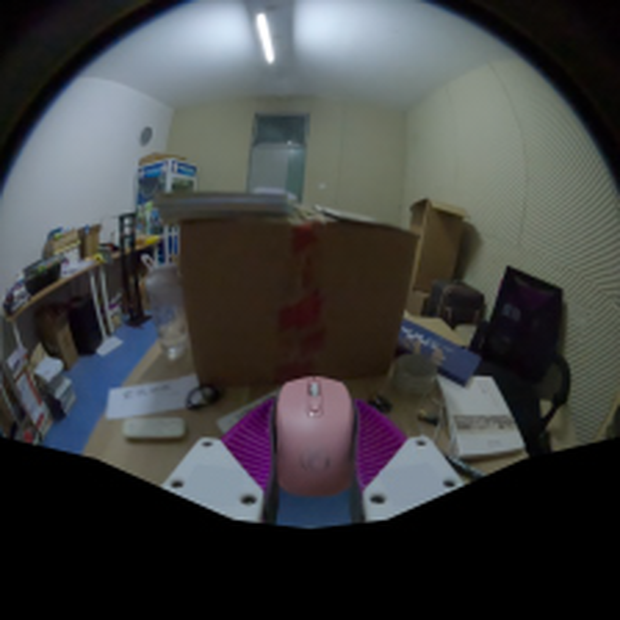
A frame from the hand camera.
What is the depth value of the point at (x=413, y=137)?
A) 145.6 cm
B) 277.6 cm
B)
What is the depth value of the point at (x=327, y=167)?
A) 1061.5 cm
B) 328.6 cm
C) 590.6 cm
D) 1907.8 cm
B)
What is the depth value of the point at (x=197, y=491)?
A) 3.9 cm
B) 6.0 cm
B)
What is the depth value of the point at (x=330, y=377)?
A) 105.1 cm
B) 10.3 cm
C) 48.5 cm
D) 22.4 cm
C)
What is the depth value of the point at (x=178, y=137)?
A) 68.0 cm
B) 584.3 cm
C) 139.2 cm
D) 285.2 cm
D)
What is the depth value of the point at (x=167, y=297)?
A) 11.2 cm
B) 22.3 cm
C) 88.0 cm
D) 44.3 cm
D)
